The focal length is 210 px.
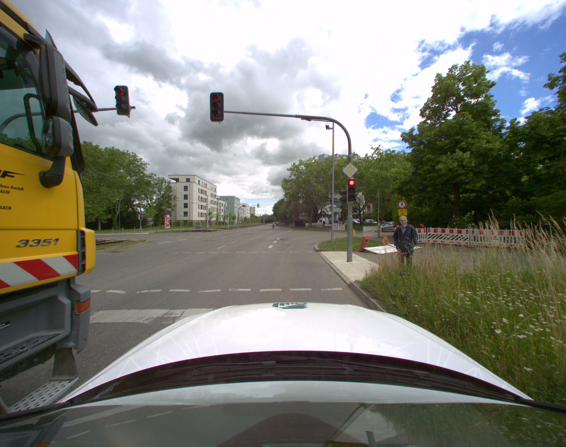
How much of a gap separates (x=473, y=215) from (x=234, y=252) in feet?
57.5

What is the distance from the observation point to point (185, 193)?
2814 inches

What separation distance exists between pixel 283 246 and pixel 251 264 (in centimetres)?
536

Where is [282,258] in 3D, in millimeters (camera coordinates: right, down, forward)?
(-196, 1526, 8982)

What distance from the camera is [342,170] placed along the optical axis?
7.59 m

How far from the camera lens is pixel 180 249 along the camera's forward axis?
40.5ft

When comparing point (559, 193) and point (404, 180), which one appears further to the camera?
point (404, 180)

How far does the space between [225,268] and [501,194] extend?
61.4 ft

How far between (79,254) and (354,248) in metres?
10.9

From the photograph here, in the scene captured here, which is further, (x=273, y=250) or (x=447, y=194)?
(x=447, y=194)

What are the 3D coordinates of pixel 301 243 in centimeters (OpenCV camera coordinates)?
(101, 148, 1517)

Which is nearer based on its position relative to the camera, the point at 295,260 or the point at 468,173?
the point at 295,260

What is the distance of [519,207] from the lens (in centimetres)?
1332

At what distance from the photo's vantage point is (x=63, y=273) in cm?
154

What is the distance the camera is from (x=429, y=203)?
62.7 feet

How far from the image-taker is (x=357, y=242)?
46.9 feet

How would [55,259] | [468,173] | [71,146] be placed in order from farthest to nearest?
[468,173]
[55,259]
[71,146]

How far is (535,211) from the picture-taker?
12303mm

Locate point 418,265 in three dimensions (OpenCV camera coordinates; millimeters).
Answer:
(2532, 830, 4092)

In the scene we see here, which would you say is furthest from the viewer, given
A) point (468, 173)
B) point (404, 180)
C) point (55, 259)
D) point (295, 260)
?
point (404, 180)

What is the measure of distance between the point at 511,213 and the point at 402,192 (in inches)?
232

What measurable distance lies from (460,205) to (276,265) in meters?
15.0

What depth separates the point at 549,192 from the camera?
11.4 m
